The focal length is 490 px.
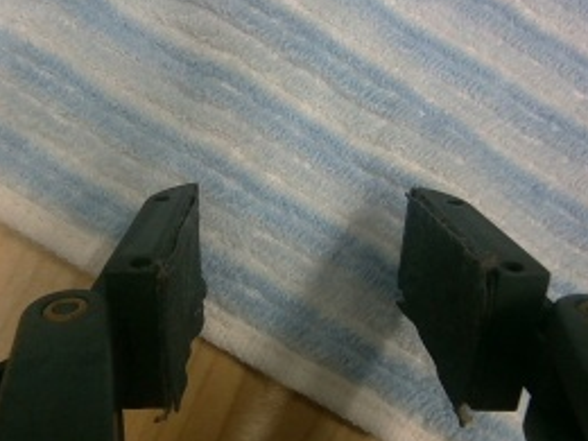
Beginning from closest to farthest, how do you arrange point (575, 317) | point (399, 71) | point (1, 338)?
point (575, 317), point (1, 338), point (399, 71)

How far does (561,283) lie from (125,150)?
121 mm

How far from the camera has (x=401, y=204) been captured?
0.134 metres

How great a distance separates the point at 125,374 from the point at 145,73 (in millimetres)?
82

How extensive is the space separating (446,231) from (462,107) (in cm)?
6.5

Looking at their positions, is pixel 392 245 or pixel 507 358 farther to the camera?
pixel 392 245

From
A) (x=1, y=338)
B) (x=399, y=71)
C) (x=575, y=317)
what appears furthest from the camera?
(x=399, y=71)

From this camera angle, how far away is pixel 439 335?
9.0 cm

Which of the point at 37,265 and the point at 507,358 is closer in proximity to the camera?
the point at 507,358

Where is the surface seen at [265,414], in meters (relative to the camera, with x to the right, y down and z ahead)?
(-0.007, 0.048, 0.122)

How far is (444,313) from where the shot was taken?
88mm

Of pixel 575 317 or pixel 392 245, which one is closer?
pixel 575 317

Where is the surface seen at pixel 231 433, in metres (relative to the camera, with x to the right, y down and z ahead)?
(-0.015, 0.052, 0.120)

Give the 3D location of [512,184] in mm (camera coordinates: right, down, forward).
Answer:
(60, -10, 139)

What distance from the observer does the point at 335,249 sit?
129mm

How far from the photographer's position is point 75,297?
7.0cm

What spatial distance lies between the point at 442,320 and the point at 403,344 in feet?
0.138

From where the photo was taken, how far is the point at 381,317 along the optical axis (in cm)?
12.8

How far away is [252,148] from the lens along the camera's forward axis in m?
0.128

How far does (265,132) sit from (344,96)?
24 millimetres

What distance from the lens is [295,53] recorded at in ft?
0.437

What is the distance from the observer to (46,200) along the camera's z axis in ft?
0.385

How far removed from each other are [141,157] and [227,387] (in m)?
0.062
